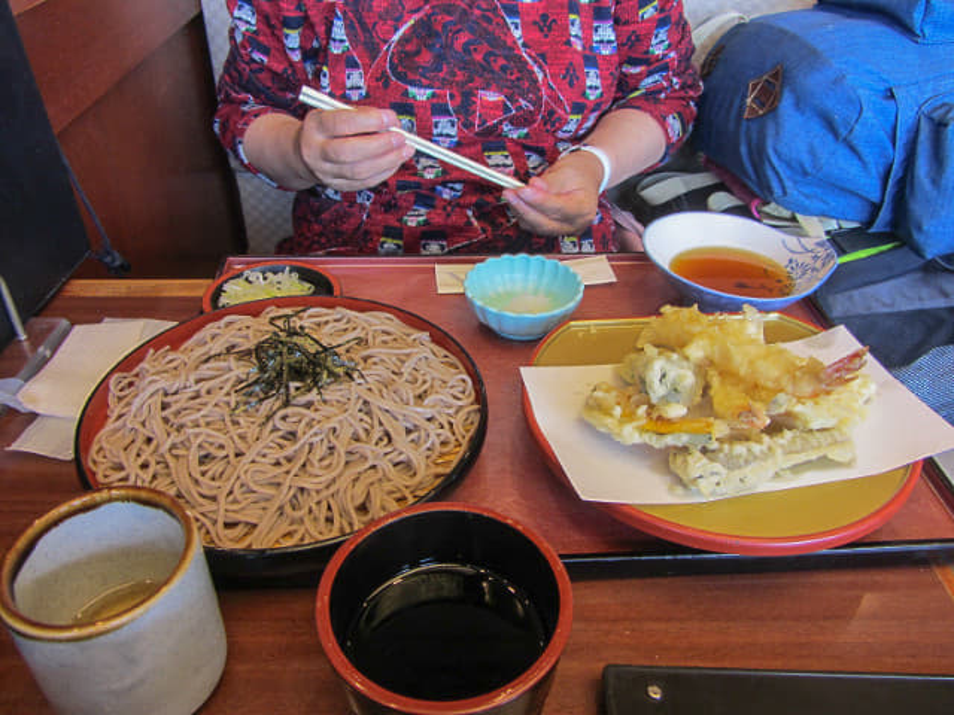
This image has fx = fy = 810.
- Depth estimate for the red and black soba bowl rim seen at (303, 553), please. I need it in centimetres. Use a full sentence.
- From the lens, the red and black soba bowl rim seen at (303, 553) is about 42.0 cm away.
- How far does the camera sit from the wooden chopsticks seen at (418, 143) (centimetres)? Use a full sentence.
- From the lens, the wooden chopsticks seen at (418, 143) is about 66.0 cm away.
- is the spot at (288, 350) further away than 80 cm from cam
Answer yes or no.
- No.
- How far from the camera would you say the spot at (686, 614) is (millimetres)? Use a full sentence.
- The spot at (686, 614) lies at roughly 447 mm from the camera.
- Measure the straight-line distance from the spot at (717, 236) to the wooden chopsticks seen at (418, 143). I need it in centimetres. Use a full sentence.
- As the crow flies, the spot at (717, 236) to the wooden chopsticks seen at (418, 143) is 26.6 cm.
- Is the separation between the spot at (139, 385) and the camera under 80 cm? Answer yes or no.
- Yes.
